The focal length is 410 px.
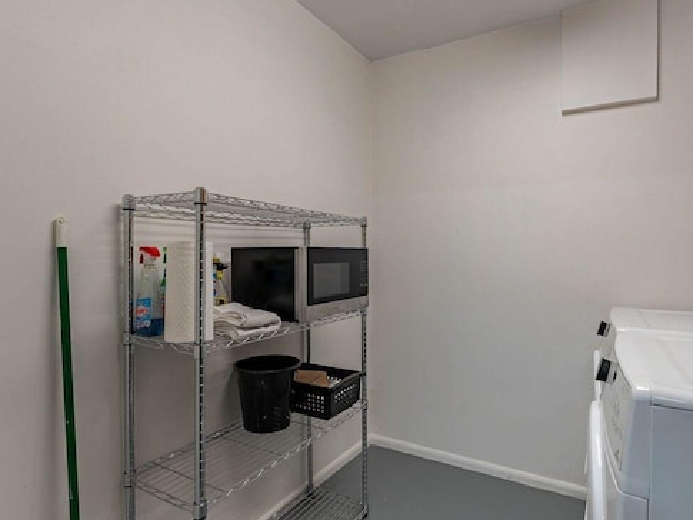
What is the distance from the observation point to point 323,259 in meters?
1.67

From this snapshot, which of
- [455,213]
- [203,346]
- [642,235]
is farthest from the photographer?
[455,213]

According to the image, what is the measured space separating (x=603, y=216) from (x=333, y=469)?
76.8 inches

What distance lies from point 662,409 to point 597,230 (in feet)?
4.80

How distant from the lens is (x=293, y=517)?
193cm

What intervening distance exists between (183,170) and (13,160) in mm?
493

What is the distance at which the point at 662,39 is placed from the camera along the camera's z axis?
1.75m

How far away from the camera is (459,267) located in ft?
7.59

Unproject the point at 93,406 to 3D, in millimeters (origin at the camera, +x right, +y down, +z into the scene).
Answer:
(-749, 438, 1301)

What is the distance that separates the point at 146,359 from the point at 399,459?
64.6 inches

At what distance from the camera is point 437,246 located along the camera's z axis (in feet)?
7.84

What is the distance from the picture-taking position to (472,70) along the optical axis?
2.26 meters

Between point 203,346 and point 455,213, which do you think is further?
point 455,213

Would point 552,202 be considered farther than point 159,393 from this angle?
Yes

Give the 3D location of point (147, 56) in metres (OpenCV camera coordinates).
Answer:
(-0.65, -0.68, 1.43)

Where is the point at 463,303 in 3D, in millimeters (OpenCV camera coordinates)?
(675, 249, 2301)

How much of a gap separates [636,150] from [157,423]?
2299mm

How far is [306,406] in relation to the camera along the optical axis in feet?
5.67

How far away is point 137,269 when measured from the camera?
140 centimetres

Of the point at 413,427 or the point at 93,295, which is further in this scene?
the point at 413,427

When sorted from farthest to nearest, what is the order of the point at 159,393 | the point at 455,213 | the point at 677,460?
the point at 455,213 > the point at 159,393 > the point at 677,460

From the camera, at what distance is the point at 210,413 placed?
65.8 inches

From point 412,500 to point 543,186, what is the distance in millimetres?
1728
